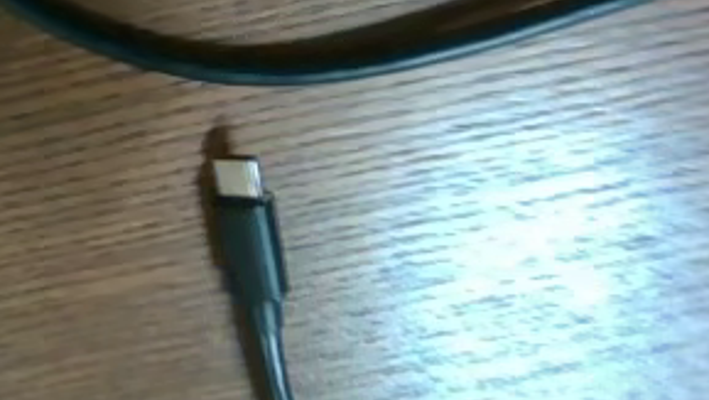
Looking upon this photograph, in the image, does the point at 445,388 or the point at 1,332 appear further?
the point at 445,388

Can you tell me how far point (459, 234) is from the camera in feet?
0.51

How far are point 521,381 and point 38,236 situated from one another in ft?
0.34

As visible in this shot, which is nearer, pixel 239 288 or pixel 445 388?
pixel 239 288

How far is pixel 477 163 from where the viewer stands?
150 mm

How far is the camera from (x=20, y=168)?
125 mm

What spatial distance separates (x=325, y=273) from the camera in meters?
0.15

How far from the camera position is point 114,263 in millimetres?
137

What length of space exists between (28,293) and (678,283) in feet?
0.42

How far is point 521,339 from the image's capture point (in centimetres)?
16.9

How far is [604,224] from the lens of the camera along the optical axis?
0.16 metres

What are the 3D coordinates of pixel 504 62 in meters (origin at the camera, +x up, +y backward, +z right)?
(0.023, -0.143, 0.024)

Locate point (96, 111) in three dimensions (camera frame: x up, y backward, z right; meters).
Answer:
(0.014, -0.125, -0.042)

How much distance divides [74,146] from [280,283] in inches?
1.74

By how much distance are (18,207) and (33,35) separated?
29 millimetres

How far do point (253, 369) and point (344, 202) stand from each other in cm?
3.8

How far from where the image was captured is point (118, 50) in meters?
0.12

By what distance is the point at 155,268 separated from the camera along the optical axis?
0.457ft

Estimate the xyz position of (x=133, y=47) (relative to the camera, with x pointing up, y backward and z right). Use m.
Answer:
(0.024, -0.123, -0.035)
